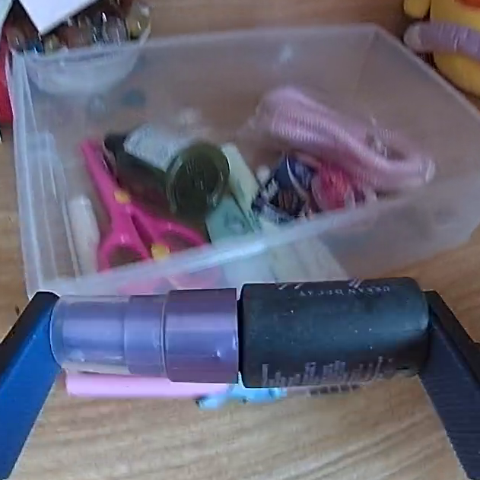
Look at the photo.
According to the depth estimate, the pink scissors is 23.9 cm from the camera.
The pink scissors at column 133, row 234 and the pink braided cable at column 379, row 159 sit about 14.1 cm from each other.
